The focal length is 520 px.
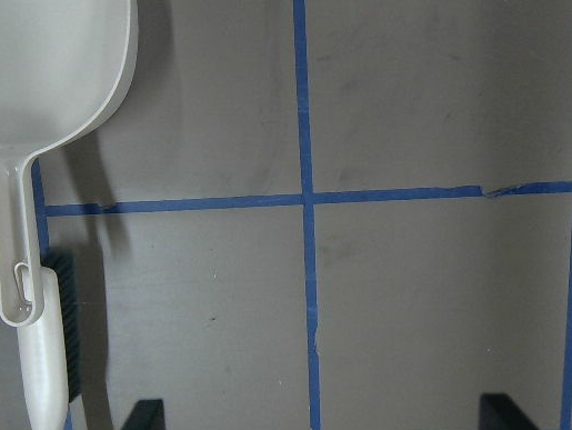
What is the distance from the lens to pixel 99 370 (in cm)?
48.2

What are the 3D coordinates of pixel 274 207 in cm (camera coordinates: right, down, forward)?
(-1.0, -0.7, 45.7)

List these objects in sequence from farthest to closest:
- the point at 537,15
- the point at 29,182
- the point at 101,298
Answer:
the point at 101,298 → the point at 537,15 → the point at 29,182

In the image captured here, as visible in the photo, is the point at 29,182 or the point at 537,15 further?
the point at 537,15

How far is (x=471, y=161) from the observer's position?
1.466 feet

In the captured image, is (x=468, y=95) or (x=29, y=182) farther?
(x=468, y=95)

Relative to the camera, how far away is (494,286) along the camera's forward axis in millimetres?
463

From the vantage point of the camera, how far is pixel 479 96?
438 millimetres

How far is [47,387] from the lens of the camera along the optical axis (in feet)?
1.404

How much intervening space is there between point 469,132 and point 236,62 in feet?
0.681

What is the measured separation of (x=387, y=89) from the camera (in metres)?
0.440

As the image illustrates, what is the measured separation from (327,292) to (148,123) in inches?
8.58

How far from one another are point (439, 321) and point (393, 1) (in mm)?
280

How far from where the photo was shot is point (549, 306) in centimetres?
46.4

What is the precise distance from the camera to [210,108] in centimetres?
44.6

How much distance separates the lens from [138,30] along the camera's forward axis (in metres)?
0.439

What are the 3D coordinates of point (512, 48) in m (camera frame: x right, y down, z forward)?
(0.188, -0.138, 0.432)

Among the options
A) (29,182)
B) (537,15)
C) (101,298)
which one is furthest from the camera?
(101,298)

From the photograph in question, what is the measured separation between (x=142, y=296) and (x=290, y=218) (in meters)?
0.154

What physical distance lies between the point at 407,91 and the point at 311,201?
0.123 m

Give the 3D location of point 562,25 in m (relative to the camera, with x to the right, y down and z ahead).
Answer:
(0.228, -0.157, 0.428)

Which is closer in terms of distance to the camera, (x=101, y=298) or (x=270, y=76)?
(x=270, y=76)

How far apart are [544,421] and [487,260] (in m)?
0.167
